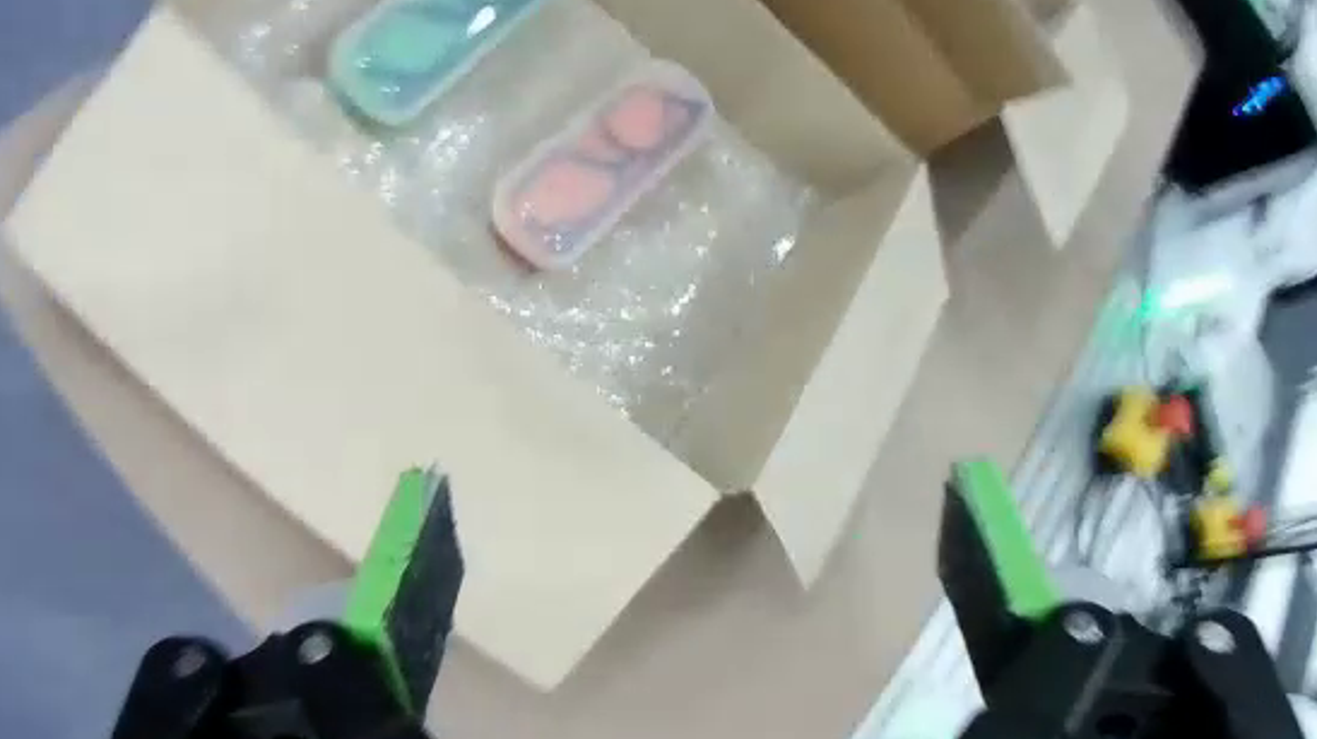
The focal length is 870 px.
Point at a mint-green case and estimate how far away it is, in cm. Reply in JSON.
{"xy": [446, 22], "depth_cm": 48.1}
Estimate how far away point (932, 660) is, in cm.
69.5
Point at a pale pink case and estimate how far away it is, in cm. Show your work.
Position in the image: (605, 162)
Edges: (566, 125), (635, 201)
Size in the image = √((635 − 566)² + (201 − 125)²) = 103 px
True size ≈ 6.4 cm
Depth = focal length × true size / size in the image = 870 × 6.4 / 103 = 54.1 cm
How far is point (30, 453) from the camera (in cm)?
101.0
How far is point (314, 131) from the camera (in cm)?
45.0
